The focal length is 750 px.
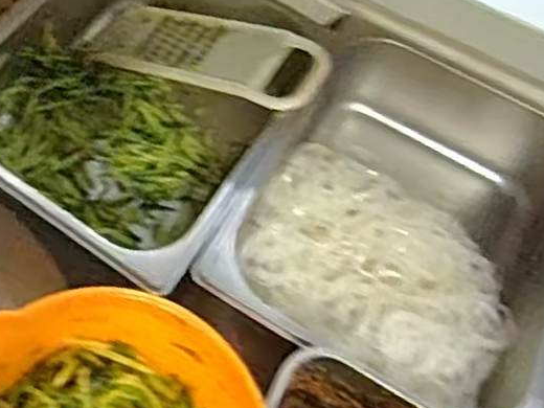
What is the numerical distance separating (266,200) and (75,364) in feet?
0.872

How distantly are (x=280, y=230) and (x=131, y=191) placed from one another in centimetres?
14.8

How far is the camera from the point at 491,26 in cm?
87.3

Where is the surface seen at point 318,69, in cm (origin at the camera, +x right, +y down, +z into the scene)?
(4.1, -12.2, 68.6)

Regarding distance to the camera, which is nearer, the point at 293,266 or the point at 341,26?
the point at 293,266

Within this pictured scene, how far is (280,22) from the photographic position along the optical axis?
78.6 cm

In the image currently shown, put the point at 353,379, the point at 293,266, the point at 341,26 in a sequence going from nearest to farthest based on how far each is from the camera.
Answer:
the point at 353,379
the point at 293,266
the point at 341,26

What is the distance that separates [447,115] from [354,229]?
208mm

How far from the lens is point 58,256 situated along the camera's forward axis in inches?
24.68

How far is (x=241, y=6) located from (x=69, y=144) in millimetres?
244

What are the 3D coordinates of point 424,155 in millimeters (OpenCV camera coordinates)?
(164, -57, 877)

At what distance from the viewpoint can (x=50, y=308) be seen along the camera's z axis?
42.6 centimetres

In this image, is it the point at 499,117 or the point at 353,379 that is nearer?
the point at 353,379

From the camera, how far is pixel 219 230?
60.9 centimetres

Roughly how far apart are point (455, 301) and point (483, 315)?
3.0cm

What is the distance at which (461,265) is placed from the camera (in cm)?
70.3

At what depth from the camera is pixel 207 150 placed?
0.742 meters

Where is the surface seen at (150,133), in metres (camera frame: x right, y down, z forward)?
(-0.118, -0.069, 0.722)

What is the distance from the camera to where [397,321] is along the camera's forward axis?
2.118ft

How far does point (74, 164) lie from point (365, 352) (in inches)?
11.81

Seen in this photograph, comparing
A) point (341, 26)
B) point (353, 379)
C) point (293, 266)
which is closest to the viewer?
point (353, 379)

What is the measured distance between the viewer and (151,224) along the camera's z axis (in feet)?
2.274
